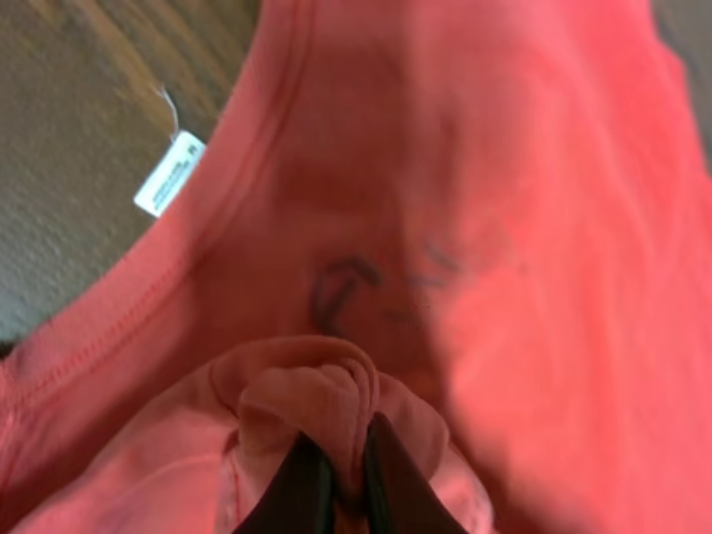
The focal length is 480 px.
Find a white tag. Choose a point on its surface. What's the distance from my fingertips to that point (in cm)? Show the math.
Where the fingertips would meet: pixel (344, 438), depth ≈ 9.5 cm
White tag: pixel (169, 177), depth ≈ 18.2 cm
Forward = object depth − fingertip depth = 18.2 − 9.5 = 8.7 cm
Right of the fingertips ≈ -6.7 cm
Down from the fingertips ≈ -6.8 cm
Distance = √(forward² + right² + down²) = √(8.7² + (-6.7)² + (-6.8)²) = 12.9 cm
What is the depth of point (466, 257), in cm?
23.8
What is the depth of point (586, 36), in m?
0.27
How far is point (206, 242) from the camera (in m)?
0.18
